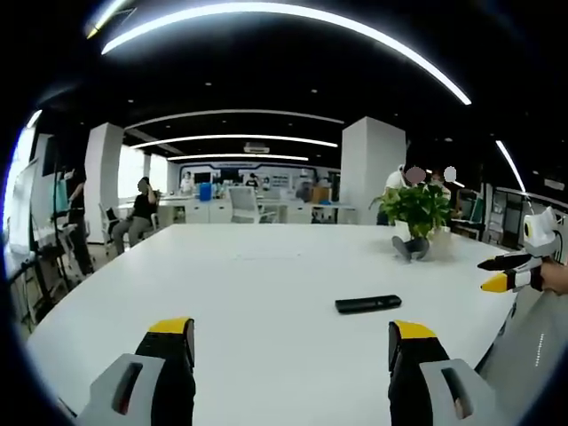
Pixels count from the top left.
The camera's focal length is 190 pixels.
camera range to the spot at pixel (263,300) ... 37.7 cm
the spot at pixel (319,373) / the spot at pixel (349,267) distance ... 40.0 cm
the spot at pixel (289,389) observed depth ... 17.0 cm
the spot at pixel (349,267) distance from lens ... 56.4 cm
distance camera to the spot at pixel (199,180) ... 485.8 cm
the spot at pixel (283,183) depth estimate ... 480.4 cm
the spot at pixel (319,373) camera depth ... 19.7 cm
the spot at pixel (263,300) ↔ the spot at pixel (199,180) distance ... 544.6 cm
